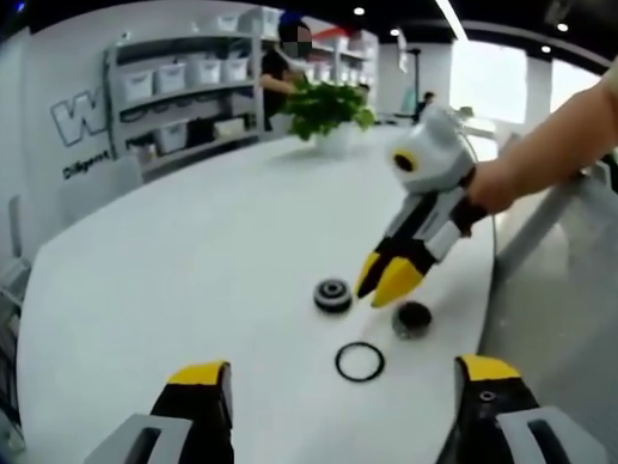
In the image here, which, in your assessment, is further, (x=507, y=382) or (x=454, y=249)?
(x=454, y=249)

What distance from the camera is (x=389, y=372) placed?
19.6 cm

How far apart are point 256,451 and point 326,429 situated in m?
0.061

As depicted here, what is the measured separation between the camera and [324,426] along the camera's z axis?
0.525 feet

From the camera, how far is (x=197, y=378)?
0.278 feet

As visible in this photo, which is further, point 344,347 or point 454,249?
point 454,249

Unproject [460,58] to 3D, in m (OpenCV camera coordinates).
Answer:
(2.823, -3.512, 3.461)

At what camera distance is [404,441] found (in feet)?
0.446

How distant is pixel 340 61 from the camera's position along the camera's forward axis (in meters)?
3.195

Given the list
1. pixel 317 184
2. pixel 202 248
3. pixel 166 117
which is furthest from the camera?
pixel 166 117

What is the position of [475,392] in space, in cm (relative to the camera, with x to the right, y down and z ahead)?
(5.7, 5.6, 6.1)

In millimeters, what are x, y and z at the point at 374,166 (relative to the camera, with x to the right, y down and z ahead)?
(200, -204, 753)

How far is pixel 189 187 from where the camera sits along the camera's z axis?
0.765m

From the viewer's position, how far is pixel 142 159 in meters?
1.744

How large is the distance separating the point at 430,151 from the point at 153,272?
0.432 m

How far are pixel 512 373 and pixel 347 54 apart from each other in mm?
4034

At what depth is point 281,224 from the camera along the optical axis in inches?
18.41

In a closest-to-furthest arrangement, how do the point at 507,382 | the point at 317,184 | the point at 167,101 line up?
the point at 507,382, the point at 317,184, the point at 167,101

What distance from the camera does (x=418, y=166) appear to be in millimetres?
215

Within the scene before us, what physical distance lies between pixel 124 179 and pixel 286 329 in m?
1.132

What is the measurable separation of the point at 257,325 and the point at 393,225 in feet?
0.605

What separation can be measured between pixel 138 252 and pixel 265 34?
101.82 inches
